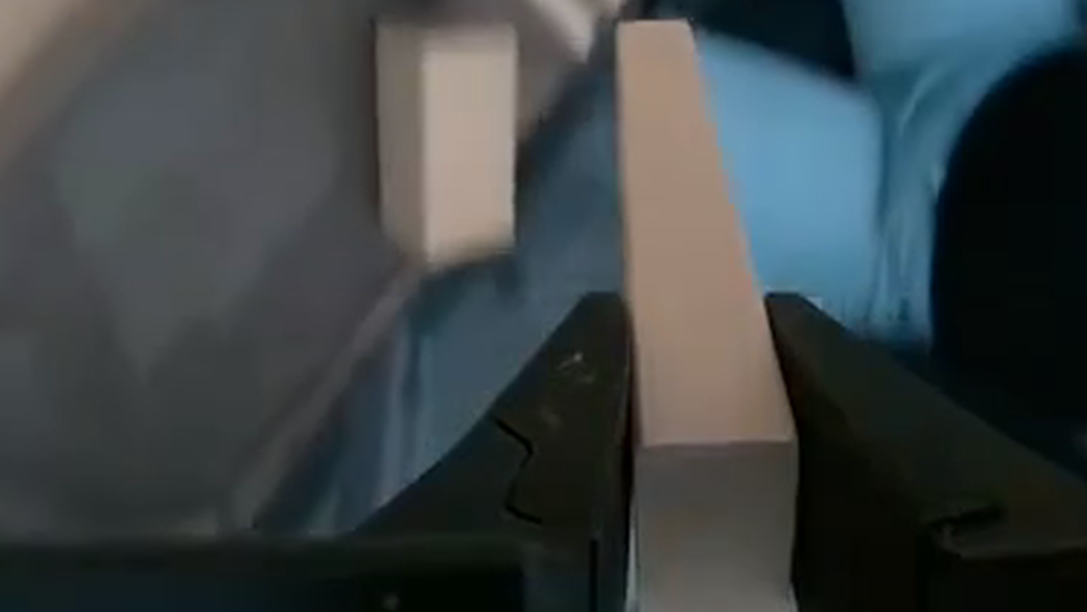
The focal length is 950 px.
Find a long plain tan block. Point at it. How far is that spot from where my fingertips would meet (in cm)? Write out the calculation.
Where the fingertips would meet: pixel (683, 343), depth ≈ 11.0 cm
Long plain tan block: pixel (671, 199), depth ≈ 11.8 cm
Ahead = object depth - fingertip depth = 11.8 - 11.0 = 0.8 cm
Right of the fingertips ≈ -0.1 cm
Down from the fingertips ≈ -1.6 cm
Total distance = √(ahead² + right² + down²) = √(0.8² + (-0.1)² + (-1.6)²) = 1.8 cm
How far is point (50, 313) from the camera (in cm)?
23.9
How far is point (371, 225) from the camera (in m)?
0.288
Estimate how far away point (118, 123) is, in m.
0.232
